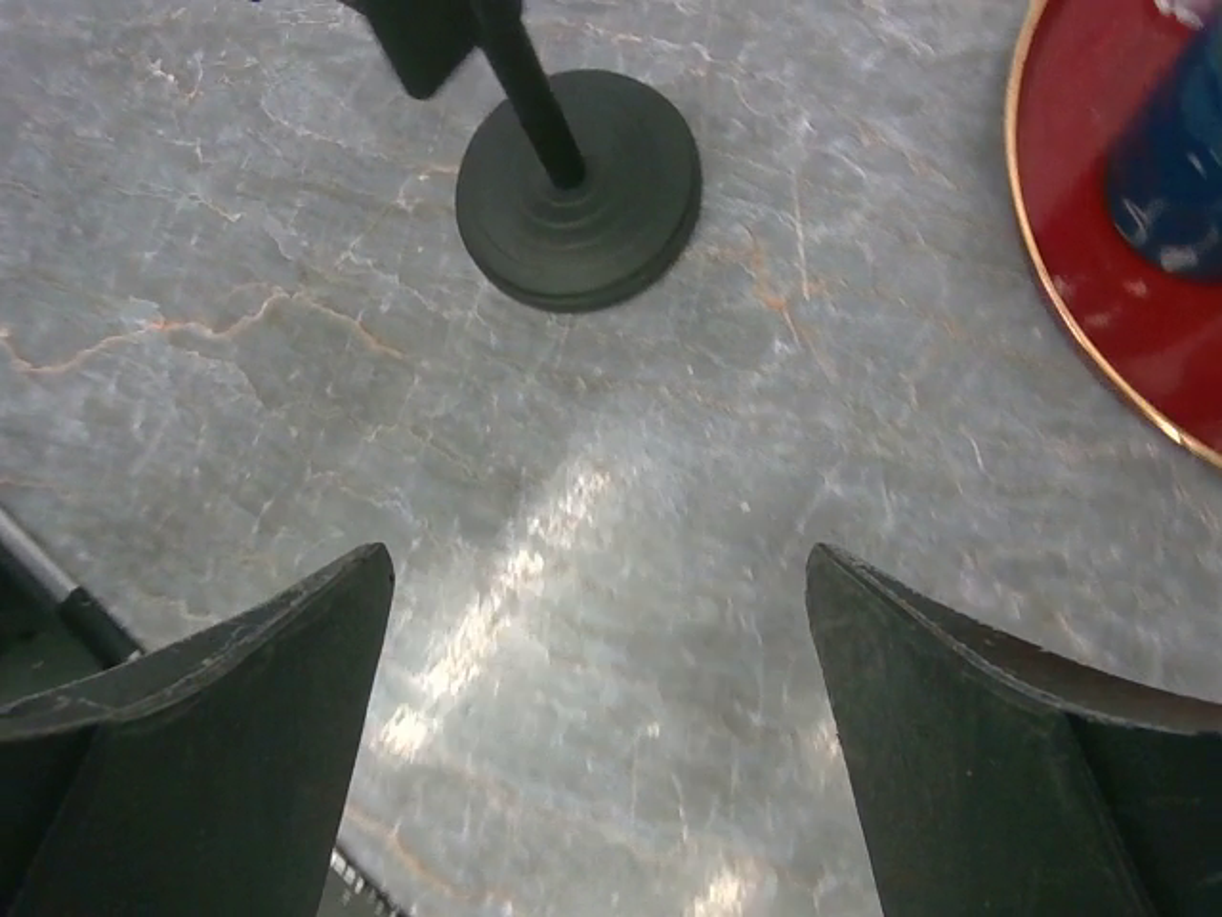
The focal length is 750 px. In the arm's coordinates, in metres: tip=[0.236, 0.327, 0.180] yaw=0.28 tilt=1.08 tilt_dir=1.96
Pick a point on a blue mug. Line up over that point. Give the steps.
Blue mug: at (1165, 163)
Where the gripper would land: (682, 588)
Offset right in the image ~ 0.172 m
Offset up in the image ~ 0.137 m
Image right, in the arm's axes = (cos(yaw), sin(yaw)) = (cos(0.28), sin(0.28)) = (0.961, 0.276)
Image up, in the arm's axes = (-sin(yaw), cos(yaw)) = (-0.276, 0.961)
Move = offset right * image right + offset up * image up = 0.172 * (0.961, 0.276) + 0.137 * (-0.276, 0.961) = (0.127, 0.179) m
Target = tip + move = (0.236, 0.327) + (0.127, 0.179) = (0.363, 0.506) m
Distance to move = sqrt(0.127**2 + 0.179**2) = 0.219 m
Lined up before the move (within 0.02 m)? 0.219 >= 0.02, so no
